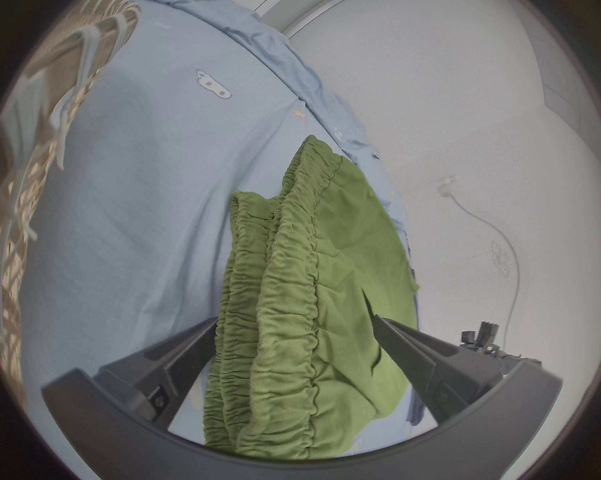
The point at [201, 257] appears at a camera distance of 75 millimeters.
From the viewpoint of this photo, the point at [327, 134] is 380 millimeters away.
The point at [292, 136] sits 207 millimeters from the camera.
